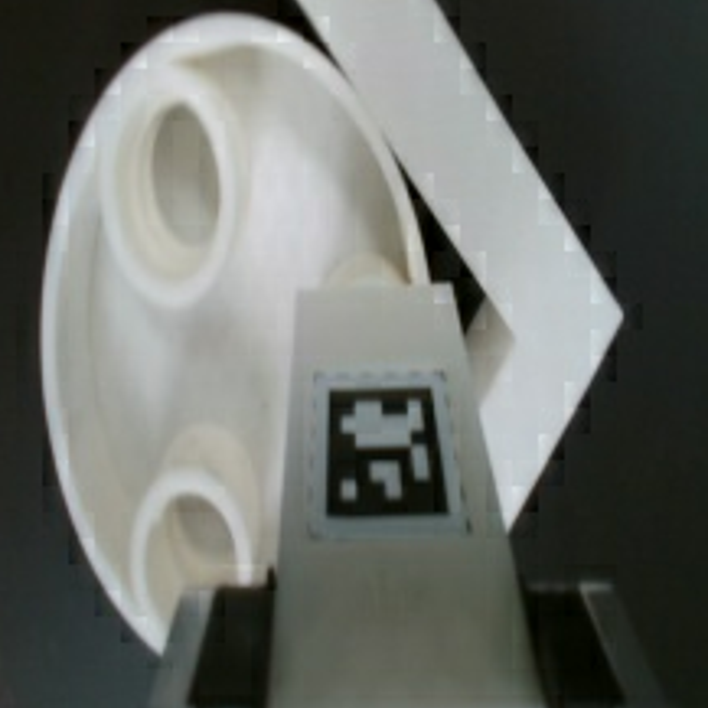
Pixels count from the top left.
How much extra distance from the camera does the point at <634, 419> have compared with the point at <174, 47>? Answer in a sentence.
The front-to-back separation from the point at <174, 47> back to the point at <634, 419> is 0.048 m.
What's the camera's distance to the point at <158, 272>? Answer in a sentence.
The distance between the lens and the point at <158, 272> is 0.137 m.
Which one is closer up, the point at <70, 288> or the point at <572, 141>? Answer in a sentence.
When the point at <70, 288> and the point at <572, 141> are compared by distance to the camera, the closer is the point at <70, 288>.
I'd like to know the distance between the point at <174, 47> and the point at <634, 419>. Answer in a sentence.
From the point at <174, 47> to the point at <634, 419> it is 0.153 m.
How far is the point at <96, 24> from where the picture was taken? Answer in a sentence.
The range from the camera to the point at <96, 24> is 0.149 m.
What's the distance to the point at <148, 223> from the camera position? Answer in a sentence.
In camera coordinates, the point at <148, 223> has a depth of 0.145 m.
